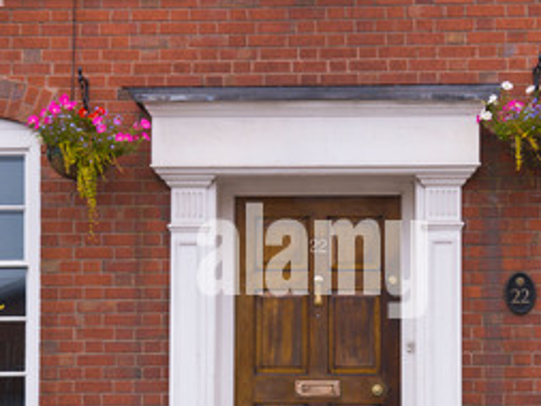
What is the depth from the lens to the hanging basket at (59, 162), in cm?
584.0
